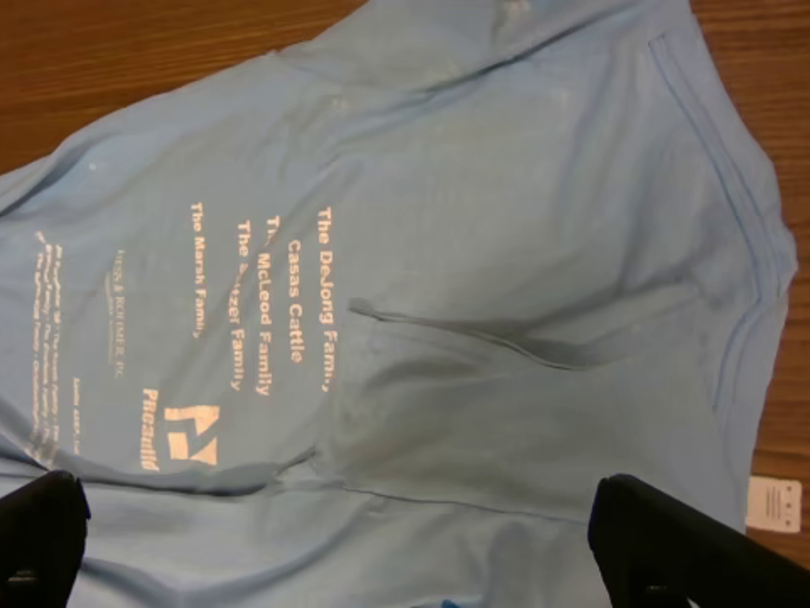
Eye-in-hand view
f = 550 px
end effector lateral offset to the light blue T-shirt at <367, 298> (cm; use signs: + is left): -1.6
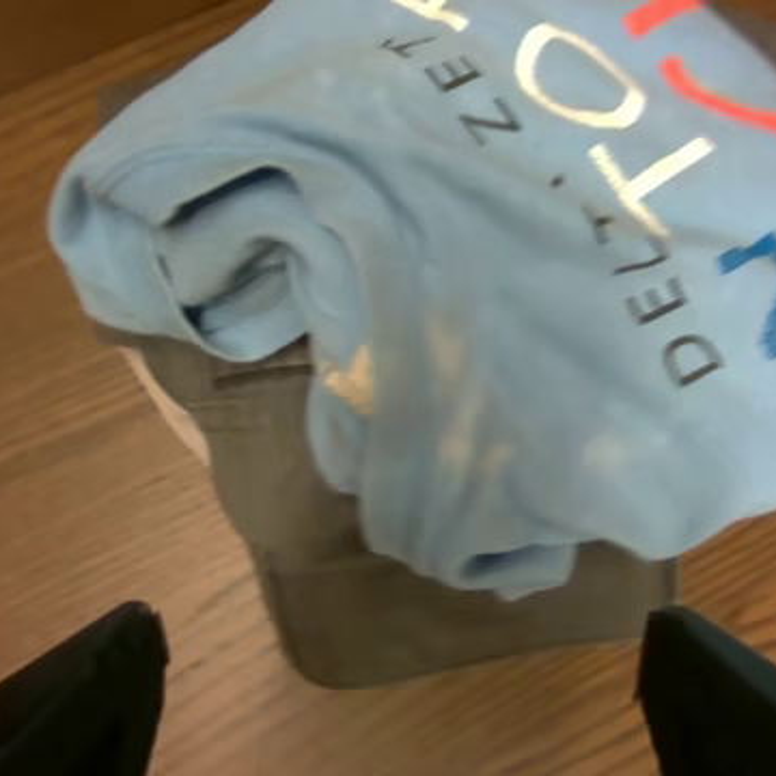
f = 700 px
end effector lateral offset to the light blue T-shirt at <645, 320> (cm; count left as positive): -6.5
